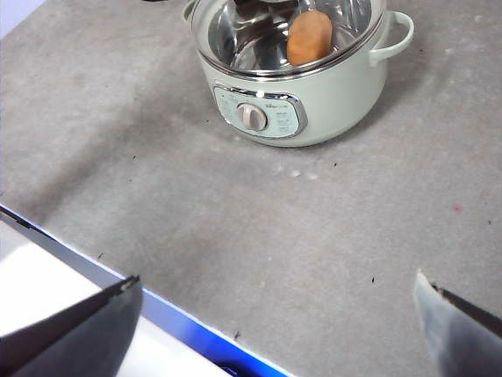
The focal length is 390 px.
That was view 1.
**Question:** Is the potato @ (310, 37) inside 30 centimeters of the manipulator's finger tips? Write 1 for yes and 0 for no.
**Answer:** 0

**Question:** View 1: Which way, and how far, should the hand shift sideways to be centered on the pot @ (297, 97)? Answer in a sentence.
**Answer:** With respect to the gripper tips, the lateral displacement of the pot @ (297, 97) is 1.3 centimeters right.

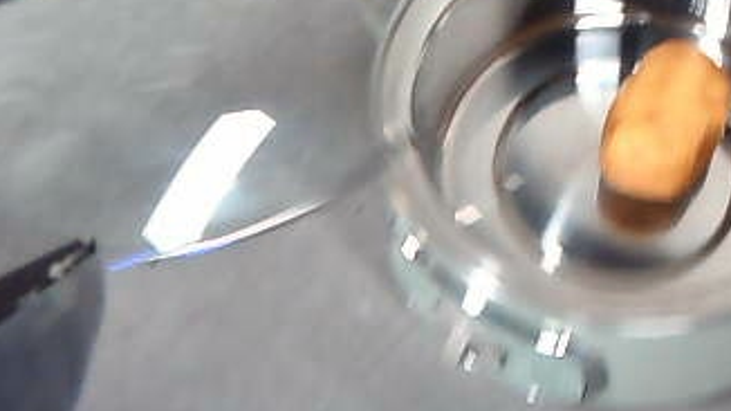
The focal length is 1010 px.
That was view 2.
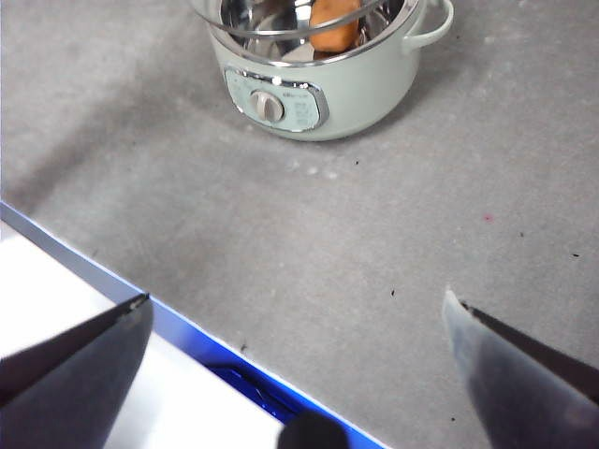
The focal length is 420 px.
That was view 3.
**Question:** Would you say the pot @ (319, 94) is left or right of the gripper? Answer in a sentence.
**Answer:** To reach the pot @ (319, 94), the hand has to go right.

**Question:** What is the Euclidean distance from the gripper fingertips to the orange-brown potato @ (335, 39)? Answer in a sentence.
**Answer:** The gap from the gripper tips to the orange-brown potato @ (335, 39) is around 42.5 centimeters.

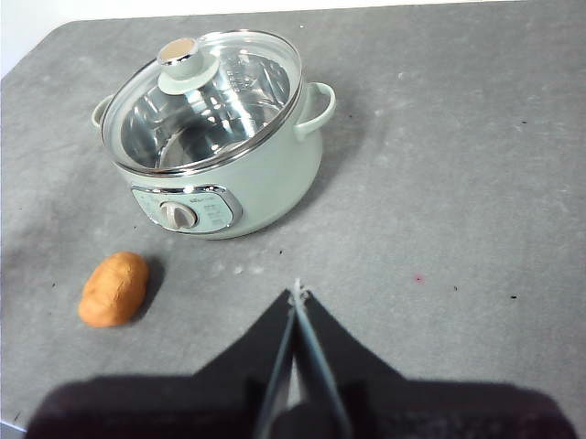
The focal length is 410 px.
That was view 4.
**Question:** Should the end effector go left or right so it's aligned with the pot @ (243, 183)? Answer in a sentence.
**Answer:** In the photo, the pot @ (243, 183) is found to the left of the gripper.

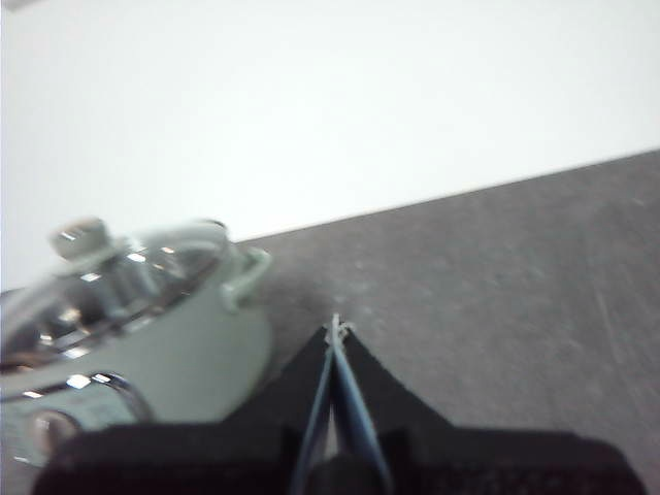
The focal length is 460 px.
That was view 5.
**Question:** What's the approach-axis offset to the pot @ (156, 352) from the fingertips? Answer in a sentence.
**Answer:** The forward offset of the pot @ (156, 352) from the gripper's fingertips along the approach axis is 18.3 centimeters.

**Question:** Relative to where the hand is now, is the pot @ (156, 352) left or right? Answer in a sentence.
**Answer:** To line up with the pot @ (156, 352), the gripper must shift left.

